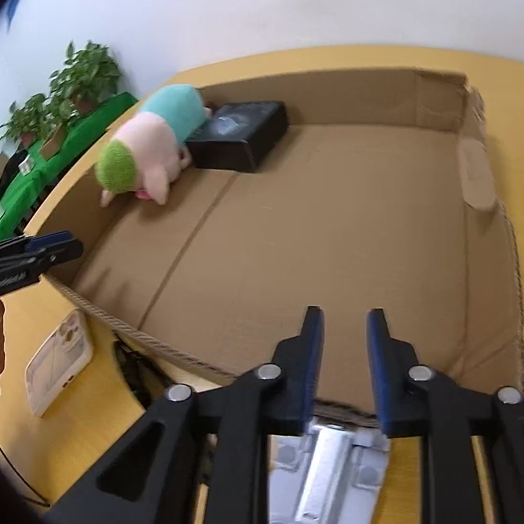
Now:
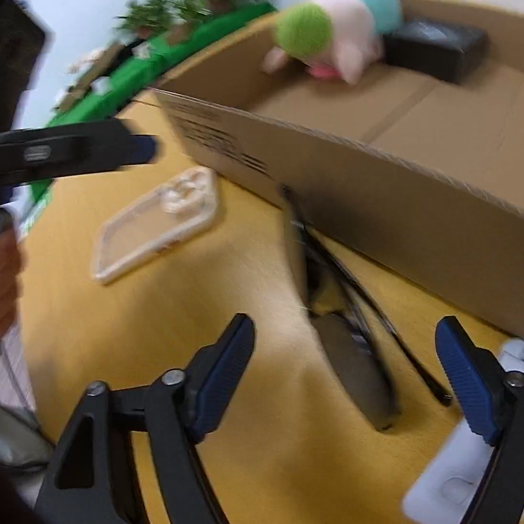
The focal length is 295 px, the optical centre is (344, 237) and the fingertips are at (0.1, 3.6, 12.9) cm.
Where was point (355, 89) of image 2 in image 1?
[170, 206]
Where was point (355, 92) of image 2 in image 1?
[170, 208]
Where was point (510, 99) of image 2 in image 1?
[305, 167]
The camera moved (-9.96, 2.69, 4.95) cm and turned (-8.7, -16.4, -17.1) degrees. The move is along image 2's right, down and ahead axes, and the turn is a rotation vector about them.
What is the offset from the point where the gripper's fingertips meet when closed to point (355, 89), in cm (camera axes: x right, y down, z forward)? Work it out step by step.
In image 1: (170, 206)
Lens distortion: too large to triangulate
Depth by eye ≈ 28.2 cm
Right of the camera ≈ 1.2 cm
Down from the camera ≈ -15.6 cm
Offset = (right, down, depth) − fingertips = (1.2, -15.6, 28.2) − (0.1, 3.6, 12.9) = (1.1, -19.2, 15.3) cm
Would the fingertips close on that exact spot? no
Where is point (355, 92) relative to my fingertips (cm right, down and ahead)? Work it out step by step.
In image 1: (170, 208)
Lens distortion: too large to triangulate
Depth by eye ≈ 28.0 cm
Right of the camera ≈ 1.2 cm
Down from the camera ≈ -15.2 cm
Offset = (right, down, depth) − fingertips = (1.2, -15.2, 28.0) − (0.1, 3.6, 12.9) = (1.1, -18.8, 15.1) cm
Would the fingertips close on that exact spot? no
